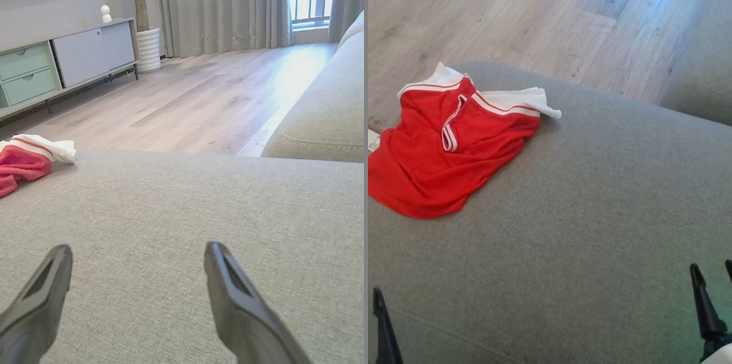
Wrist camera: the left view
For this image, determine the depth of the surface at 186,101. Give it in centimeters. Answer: ~220.7 cm.
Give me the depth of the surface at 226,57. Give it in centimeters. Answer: ~350.0 cm.
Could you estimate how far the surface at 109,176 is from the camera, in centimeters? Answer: ~39.5 cm.
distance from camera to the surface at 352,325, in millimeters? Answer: ~176 mm.
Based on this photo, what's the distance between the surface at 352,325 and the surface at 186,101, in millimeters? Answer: ~2115 mm.
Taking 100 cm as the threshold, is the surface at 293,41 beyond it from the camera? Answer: Yes.
